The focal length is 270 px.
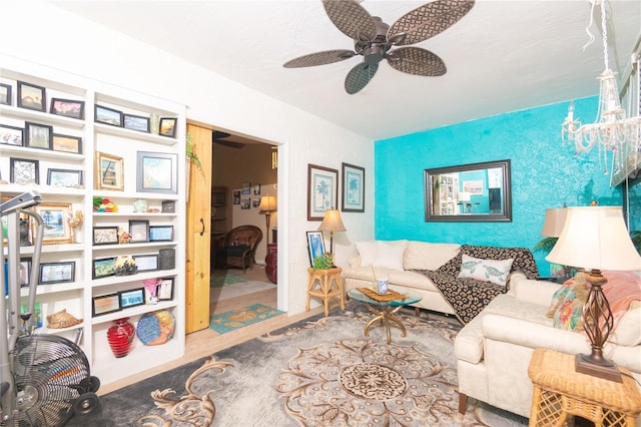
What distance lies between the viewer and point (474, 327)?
1.99m

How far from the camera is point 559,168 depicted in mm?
3469

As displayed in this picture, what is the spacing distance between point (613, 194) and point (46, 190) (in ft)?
17.6

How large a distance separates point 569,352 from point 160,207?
10.2ft

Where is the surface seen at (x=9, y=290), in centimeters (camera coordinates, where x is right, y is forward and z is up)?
(-172, 151, -42)

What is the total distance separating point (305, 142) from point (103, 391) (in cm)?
323

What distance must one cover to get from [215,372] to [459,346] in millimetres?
1837

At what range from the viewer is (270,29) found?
2.12m

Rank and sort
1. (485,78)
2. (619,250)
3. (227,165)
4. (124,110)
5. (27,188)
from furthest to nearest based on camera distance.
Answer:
(227,165) > (485,78) > (124,110) > (27,188) > (619,250)

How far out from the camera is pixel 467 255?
12.3 feet

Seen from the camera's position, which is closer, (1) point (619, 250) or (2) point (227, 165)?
(1) point (619, 250)

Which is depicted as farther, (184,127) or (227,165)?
(227,165)

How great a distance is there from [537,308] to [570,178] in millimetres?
1999

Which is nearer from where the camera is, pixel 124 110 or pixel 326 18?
pixel 326 18

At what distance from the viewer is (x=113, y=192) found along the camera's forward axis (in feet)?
7.01

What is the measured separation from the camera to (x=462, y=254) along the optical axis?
151 inches

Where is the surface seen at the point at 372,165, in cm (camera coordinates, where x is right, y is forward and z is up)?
(97, 516, 89)

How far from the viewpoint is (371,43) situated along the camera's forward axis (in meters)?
1.80

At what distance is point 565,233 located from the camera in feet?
4.52

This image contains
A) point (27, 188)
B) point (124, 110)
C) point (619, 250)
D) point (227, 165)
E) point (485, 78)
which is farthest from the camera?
point (227, 165)

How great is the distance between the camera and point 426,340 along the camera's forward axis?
9.12 ft

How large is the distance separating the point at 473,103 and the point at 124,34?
3759 millimetres

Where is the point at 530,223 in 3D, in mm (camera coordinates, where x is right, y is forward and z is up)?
(2801, 3666, -127)
